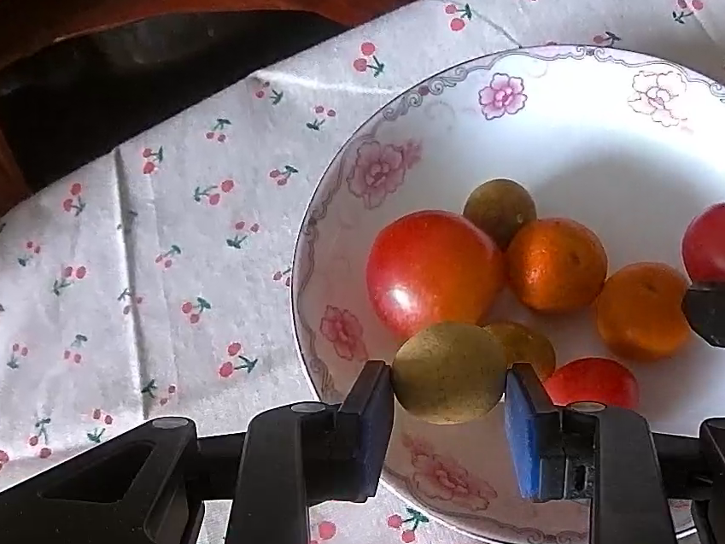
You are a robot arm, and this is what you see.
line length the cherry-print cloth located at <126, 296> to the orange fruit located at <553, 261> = 174 millimetres
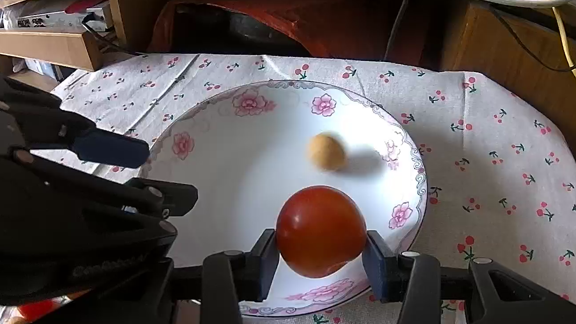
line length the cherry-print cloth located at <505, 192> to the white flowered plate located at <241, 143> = 205 millimetres
